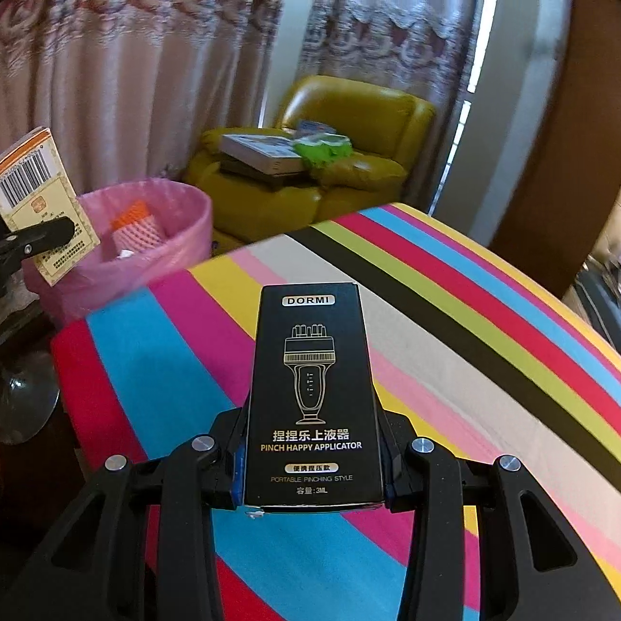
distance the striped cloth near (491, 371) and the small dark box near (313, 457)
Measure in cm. The distance is about 23.5 centimetres.
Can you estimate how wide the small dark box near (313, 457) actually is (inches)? That'd be about 1.5 inches.
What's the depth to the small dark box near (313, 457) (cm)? Roughly 7.3 centimetres.
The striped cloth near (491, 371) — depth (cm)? Approximately 23.8 centimetres.
